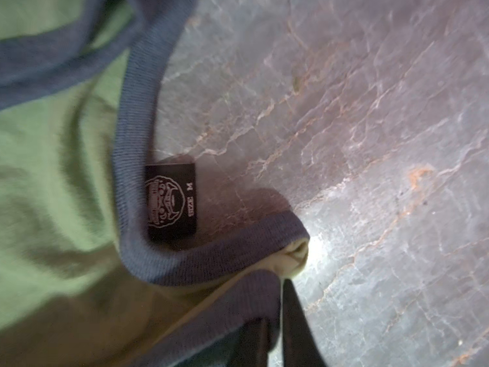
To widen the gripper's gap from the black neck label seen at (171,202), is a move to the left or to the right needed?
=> right
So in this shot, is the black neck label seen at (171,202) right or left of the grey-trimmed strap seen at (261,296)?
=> left
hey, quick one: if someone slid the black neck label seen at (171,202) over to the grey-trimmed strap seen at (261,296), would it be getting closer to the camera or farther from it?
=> closer
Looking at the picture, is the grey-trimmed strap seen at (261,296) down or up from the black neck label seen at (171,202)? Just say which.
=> down
